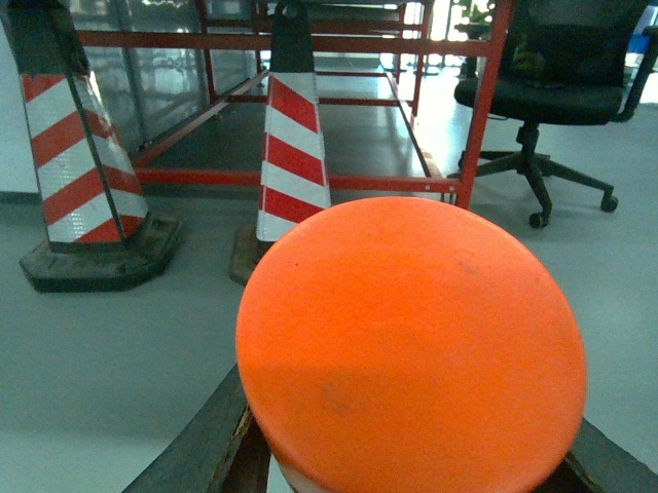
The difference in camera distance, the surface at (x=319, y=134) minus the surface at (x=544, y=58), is -22.0 in.
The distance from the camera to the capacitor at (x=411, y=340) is 2.4 in.
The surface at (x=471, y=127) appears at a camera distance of 51.1 in.
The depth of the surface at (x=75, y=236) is 41.8 in.
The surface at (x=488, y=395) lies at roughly 2.4 in from the camera.
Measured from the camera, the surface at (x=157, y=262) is 43.5 in away.
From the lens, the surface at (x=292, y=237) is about 2.7 in away.
